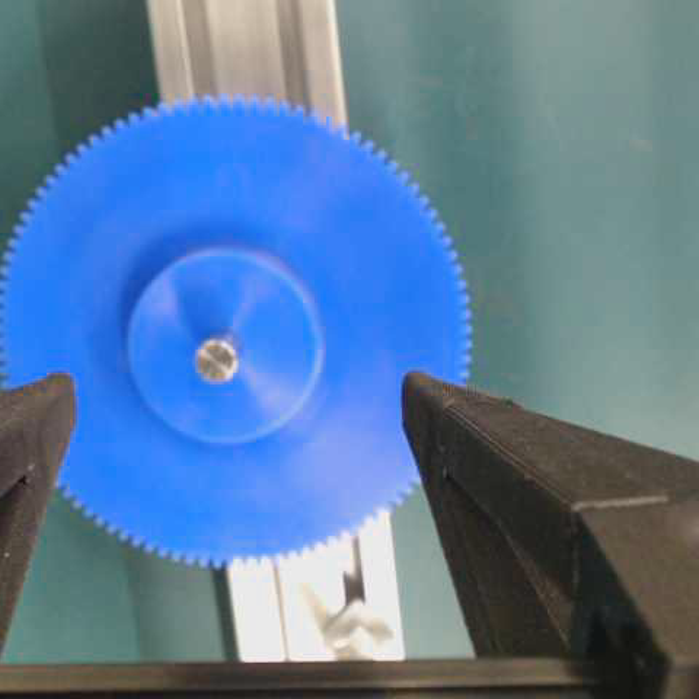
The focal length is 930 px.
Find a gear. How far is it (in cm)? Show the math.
Pixel: (236, 275)
Endpoints: (122, 122), (348, 530)
Span in pixels = √((348 − 122)² + (530 − 122)²) = 466 px
True span ≈ 14.9 cm
Distance = focal length × true span ÷ span in pixels = 930 × 14.9 ÷ 466 = 29.7 cm
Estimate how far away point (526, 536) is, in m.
0.11
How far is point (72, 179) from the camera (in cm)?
29.1
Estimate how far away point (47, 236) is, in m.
0.29
